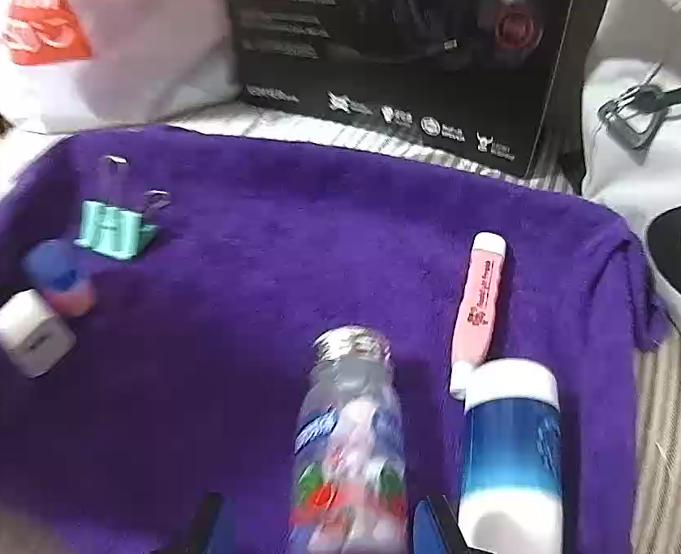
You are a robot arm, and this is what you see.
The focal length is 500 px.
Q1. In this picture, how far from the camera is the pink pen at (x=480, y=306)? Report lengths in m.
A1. It's roughly 0.213m from the lens.

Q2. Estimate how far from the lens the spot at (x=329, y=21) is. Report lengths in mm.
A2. Approximately 282mm.

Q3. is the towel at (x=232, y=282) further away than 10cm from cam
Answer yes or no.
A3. Yes.

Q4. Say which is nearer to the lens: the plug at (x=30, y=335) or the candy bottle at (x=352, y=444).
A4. The candy bottle is the nearer one.

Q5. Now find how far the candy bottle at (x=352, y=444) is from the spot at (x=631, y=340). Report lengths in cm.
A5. Around 12.4cm.

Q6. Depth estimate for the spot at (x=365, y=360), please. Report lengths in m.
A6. I'd estimate 0.174m.

